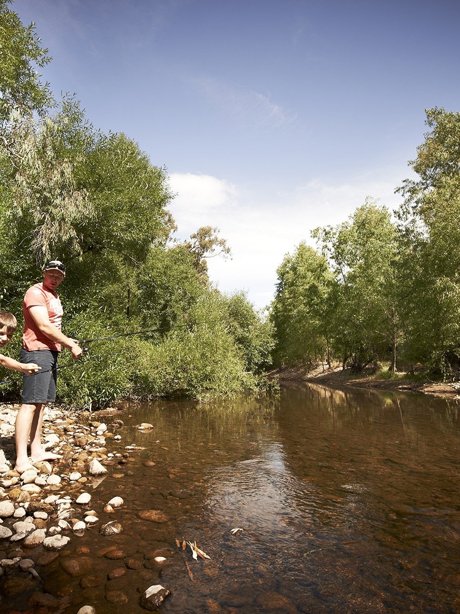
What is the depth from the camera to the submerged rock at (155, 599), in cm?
247.3
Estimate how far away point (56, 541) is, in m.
3.168
